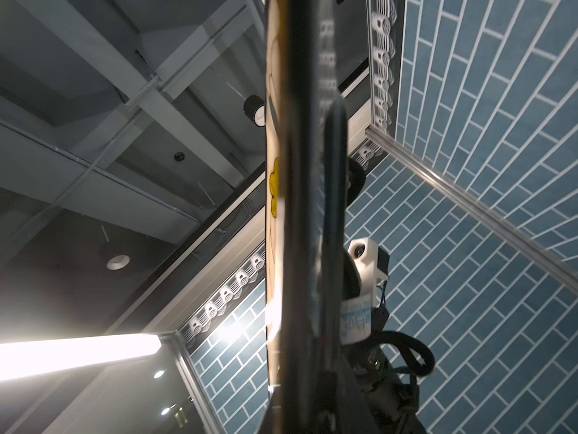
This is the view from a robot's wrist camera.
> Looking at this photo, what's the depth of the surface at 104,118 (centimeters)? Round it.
About 163 centimeters
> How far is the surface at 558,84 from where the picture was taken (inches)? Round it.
About 14 inches
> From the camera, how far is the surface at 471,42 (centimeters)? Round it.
About 41 centimeters
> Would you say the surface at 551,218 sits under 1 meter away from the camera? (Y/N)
Y
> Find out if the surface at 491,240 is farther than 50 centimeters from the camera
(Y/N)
Y
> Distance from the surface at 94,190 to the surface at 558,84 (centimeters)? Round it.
About 228 centimeters
